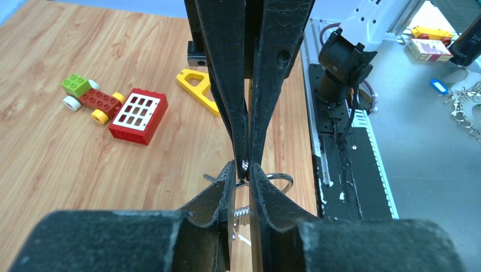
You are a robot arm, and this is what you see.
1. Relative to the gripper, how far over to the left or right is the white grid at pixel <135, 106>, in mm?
left: 192 mm
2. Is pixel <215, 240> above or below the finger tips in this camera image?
below
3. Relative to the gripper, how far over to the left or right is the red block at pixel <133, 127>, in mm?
left: 186 mm
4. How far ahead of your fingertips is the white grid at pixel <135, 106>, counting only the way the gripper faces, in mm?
approx. 234 mm
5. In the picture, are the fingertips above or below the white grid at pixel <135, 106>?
below
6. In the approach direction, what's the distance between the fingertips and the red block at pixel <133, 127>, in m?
approx. 0.189 m
